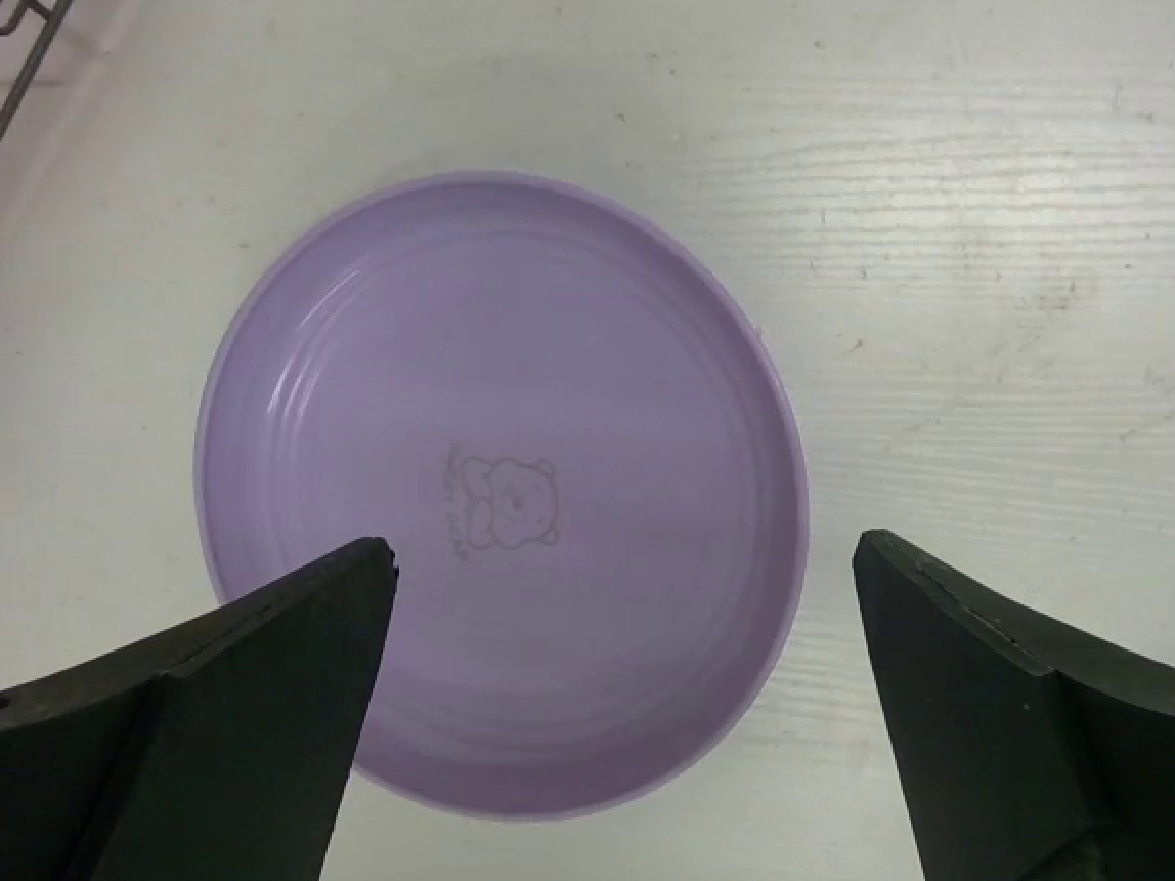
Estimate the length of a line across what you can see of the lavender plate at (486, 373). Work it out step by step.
Real size ~ 19.3 cm
Edge pixels: (304, 237), (715, 742)
Size in the image = sqrt((715 - 304)**2 + (742 - 237)**2) = 651 px
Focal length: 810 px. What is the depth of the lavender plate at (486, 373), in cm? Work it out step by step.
Depth = focal length * real size / size in the image = 810 * 19.3 / 651 = 24.0 cm
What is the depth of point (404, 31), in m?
0.263
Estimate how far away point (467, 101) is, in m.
0.263
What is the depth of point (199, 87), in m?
0.277
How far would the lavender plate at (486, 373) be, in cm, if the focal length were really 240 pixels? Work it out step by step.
Depth = focal length * real size / size in the image = 240 * 19.3 / 651 = 7.1 cm
